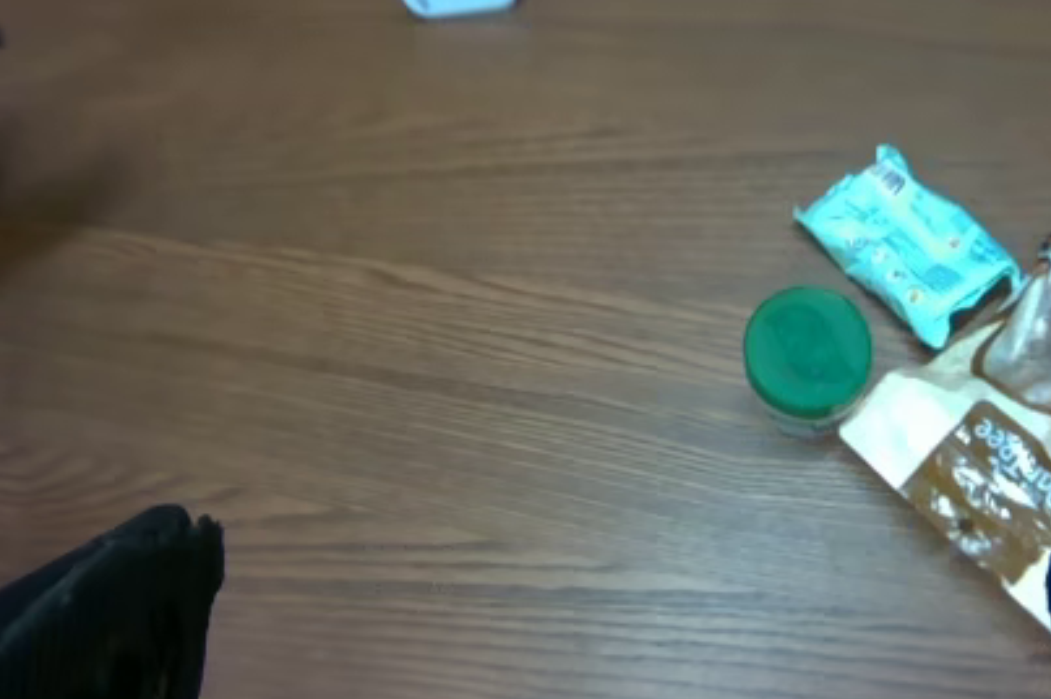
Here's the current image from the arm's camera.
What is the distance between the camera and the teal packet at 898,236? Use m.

~0.507 meters

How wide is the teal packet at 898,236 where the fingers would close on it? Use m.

~0.070 meters

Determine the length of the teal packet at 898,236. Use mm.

~115 millimeters

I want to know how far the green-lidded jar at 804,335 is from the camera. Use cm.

~43.3 centimeters

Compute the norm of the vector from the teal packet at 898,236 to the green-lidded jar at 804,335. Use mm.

~114 millimeters

